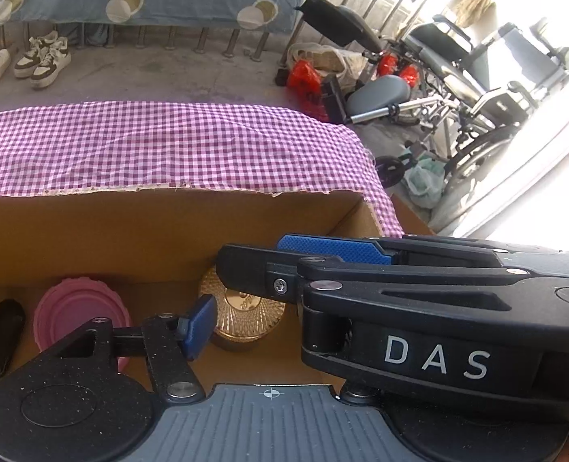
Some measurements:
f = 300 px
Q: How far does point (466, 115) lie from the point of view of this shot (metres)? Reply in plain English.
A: Relative to the camera, point (466, 115) sits at a depth of 0.838 metres.
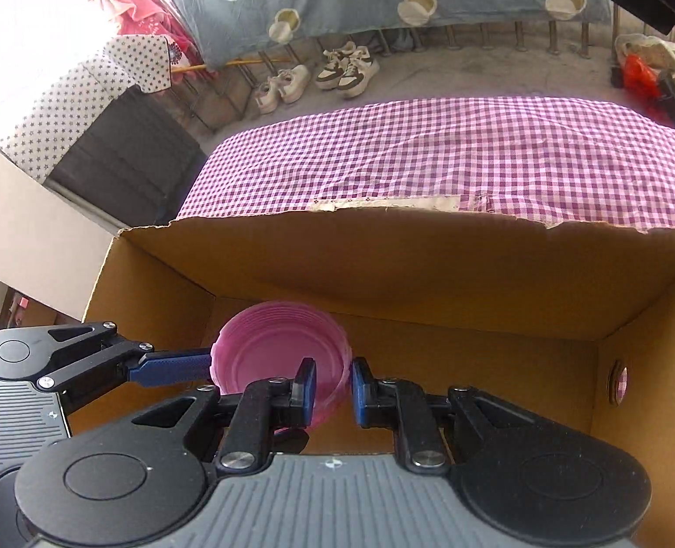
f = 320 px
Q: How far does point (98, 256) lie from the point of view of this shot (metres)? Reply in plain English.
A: Relative to the camera, point (98, 256) sits at a depth of 0.764 metres.
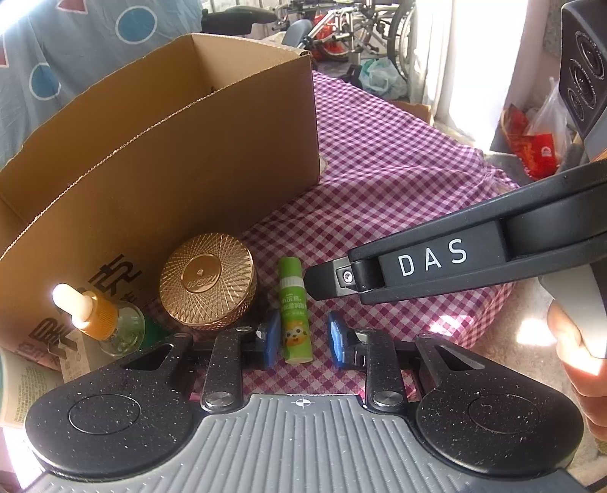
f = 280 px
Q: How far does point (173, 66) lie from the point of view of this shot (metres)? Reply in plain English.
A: Relative to the camera, point (173, 66) sits at a depth of 0.239 metres.
